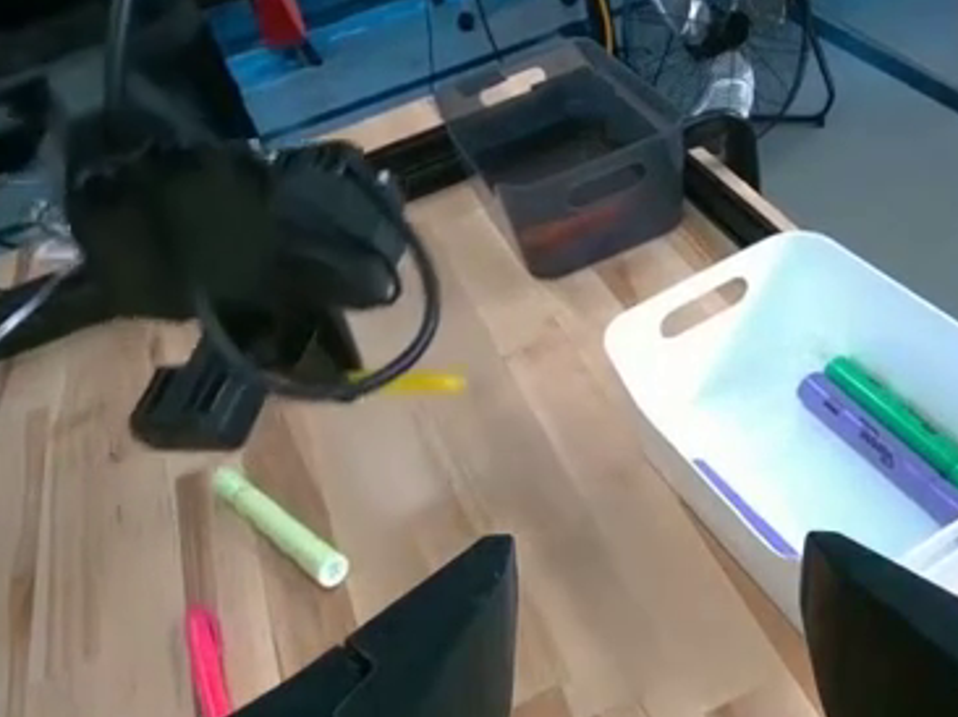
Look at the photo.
Poking the red marker @ (202, 634) so it drifts away from the purple marker @ (914, 474): right or left side, as the camera sees it?
A. right
B. left
A
After swapping the positions of the purple marker @ (914, 474) and the red marker @ (202, 634) in an editor, which side of the purple marker @ (914, 474) is the red marker @ (202, 634) on, left or right?
A. left
B. right
B
